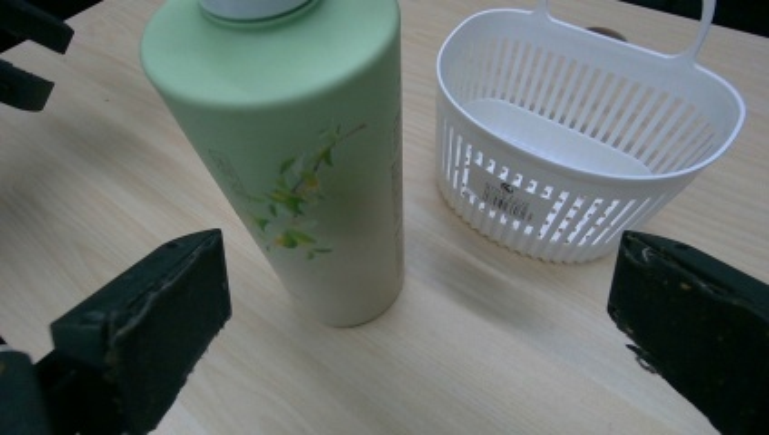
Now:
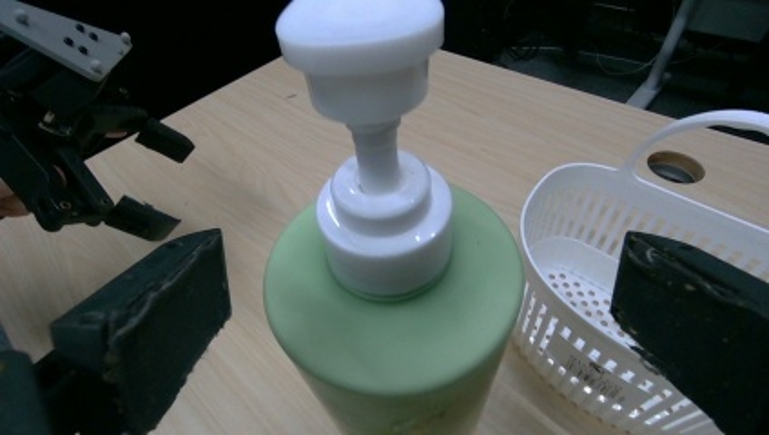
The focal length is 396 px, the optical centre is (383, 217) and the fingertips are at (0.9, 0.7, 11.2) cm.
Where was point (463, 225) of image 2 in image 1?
out of view
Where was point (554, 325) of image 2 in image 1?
[469, 153]
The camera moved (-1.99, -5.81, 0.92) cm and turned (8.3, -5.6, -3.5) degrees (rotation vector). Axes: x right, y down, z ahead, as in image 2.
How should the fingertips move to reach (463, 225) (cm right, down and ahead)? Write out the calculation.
Match in image 1: out of view, so can't triangulate
Depth by eye: about 11.9 cm
Right of the camera = (x - centre x) * depth / focal length = (463 - 383) * 11.9 / 396 = 2.4 cm
Down from the camera = (y - centre y) * depth / focal length = (225 - 217) * 11.9 / 396 = 0.2 cm
From the fingertips = (right, down, depth) - fingertips = (2.4, 0.2, 11.9) - (0.9, 0.7, 11.2) = (1.5, -0.5, 0.7) cm
If I closed now, would that point be between the fingertips? maybe
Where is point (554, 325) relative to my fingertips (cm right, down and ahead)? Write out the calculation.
Match in image 1: (469, 153)
Lens distortion: small
Corrected for the turn = (469, 153) rotated by (-8.3, 5.6, 3.5) degrees = (511, 217)
Disparity in y = 217 - 325 = -108 px
Pixels from centre = 217 - 217 = 0 px
Depth = (focal length * move down - pixels from centre * move ahead) / disparity = (396 * (-5.81) - 0 * 0.92) / (-108) = (-2300.76 - 0) / (-108) = -2300.76 / (-108) = 21.3 cm
Right of the camera = (x - centre x) * depth / focal length = (554 - 383) * 21.3 / 396 = 9.2 cm
Down from the camera = (y - centre y) * depth / focal length = (325 - 217) * 21.3 / 396 = 5.8 cm
From the fingertips = (right, down, depth) - fingertips = (9.2, 5.8, 21.3) - (0.9, 0.7, 11.2) = (8.3, 5.1, 10.1) cm
If I closed now, would that point be between the fingertips? no
